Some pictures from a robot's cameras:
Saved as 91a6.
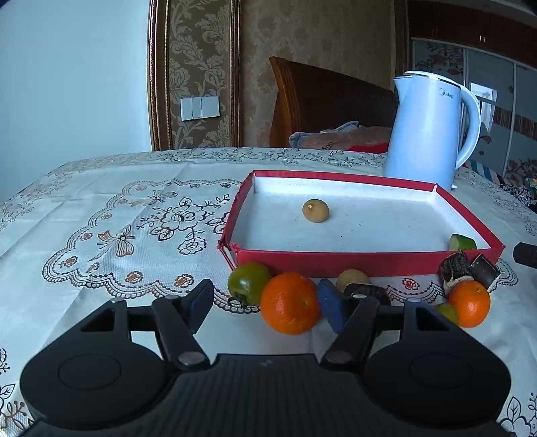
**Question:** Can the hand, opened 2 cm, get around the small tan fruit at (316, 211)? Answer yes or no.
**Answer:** No.

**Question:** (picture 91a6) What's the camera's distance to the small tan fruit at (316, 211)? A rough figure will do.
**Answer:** It's 30 cm away.

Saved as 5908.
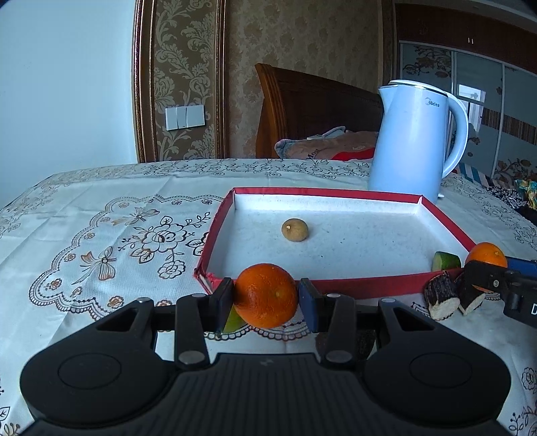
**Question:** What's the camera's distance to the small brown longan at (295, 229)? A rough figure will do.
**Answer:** It's about 29 cm away.

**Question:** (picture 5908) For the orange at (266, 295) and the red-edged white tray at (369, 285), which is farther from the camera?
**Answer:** The more distant is the red-edged white tray.

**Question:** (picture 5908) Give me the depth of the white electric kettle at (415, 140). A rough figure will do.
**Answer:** The camera is 37 cm from the white electric kettle at (415, 140).

